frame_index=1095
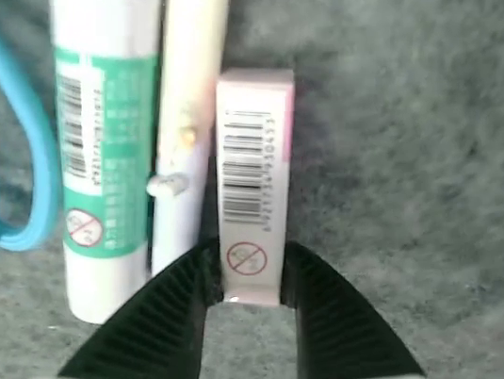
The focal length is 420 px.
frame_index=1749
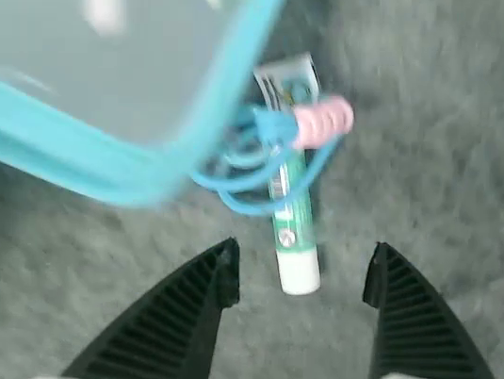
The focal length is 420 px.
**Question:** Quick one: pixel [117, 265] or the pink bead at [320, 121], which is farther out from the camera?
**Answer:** I'd go with pixel [117, 265].

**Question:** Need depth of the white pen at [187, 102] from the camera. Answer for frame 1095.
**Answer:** About 0.092 metres.

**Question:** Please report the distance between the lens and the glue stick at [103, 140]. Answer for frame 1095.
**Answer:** It's 0.091 metres away.

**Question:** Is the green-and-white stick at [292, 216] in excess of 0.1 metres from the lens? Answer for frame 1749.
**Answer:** yes

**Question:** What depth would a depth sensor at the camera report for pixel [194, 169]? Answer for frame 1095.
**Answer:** Looks like 0.101 metres.

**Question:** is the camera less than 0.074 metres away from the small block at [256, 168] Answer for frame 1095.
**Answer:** no

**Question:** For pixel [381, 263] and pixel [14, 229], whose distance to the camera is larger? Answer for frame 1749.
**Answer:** It's pixel [14, 229].

